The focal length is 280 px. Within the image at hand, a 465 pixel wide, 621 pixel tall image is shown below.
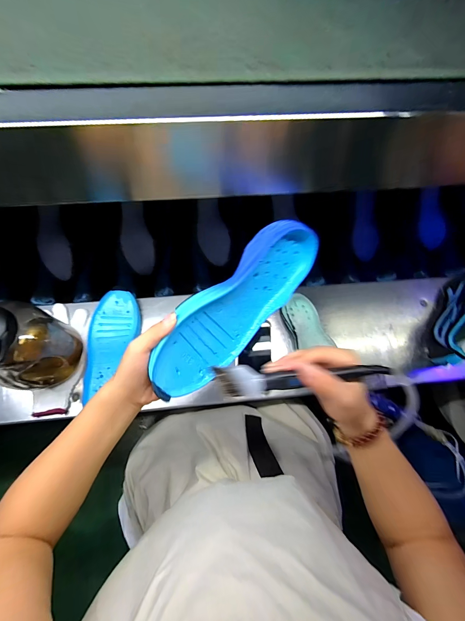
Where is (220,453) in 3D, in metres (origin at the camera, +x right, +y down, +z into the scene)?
(-0.019, 0.220, 0.433)

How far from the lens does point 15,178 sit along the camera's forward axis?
0.428m

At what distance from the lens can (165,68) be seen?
0.275m

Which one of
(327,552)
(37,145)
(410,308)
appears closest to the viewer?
(327,552)

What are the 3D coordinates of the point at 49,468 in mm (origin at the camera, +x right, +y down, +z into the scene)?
(-189, 163, 290)

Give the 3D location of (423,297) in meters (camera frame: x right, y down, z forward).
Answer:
(0.467, -0.031, 0.687)

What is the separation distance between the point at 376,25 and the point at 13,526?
63.3 centimetres

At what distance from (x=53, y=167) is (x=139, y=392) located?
0.396 metres

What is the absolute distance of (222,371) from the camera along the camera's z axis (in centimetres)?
28.4

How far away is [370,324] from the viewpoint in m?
0.642

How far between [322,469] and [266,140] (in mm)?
608

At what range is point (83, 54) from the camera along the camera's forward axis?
27.3cm

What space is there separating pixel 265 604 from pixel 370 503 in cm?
23.2

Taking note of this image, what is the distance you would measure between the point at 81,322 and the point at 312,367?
51.5 cm

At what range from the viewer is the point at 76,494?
31.1cm

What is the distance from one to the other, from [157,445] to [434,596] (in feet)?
1.407

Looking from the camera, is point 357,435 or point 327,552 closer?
point 327,552

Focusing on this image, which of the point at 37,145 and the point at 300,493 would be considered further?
the point at 37,145

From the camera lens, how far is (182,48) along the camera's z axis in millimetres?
286

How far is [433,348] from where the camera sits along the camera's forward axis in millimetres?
618

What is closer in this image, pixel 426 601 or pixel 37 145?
pixel 426 601

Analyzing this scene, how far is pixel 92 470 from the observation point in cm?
31.7

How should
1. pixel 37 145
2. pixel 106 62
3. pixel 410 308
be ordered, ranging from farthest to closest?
pixel 410 308
pixel 37 145
pixel 106 62
